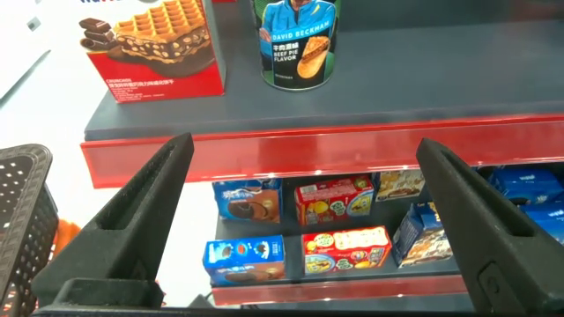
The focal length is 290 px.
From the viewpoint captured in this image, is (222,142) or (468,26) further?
(468,26)

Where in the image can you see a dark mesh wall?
(21, 219)

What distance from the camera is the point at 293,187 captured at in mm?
584

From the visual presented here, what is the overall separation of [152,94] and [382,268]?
468mm

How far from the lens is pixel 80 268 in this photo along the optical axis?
68 millimetres

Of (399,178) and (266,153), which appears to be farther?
(399,178)

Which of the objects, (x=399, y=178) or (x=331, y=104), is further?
(x=399, y=178)

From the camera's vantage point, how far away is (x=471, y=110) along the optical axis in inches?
8.96

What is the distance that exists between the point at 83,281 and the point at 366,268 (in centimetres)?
51.9

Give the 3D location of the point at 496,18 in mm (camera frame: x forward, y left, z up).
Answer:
(316, -237, 159)

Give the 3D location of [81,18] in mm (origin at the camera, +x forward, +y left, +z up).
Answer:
(191, 134, 96)

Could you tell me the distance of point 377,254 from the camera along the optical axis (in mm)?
485

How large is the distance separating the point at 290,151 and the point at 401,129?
0.290ft

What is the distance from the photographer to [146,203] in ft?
0.289

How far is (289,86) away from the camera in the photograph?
243 millimetres

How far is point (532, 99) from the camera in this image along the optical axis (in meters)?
0.231

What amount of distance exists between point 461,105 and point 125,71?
26.5 cm

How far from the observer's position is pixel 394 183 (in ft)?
1.875
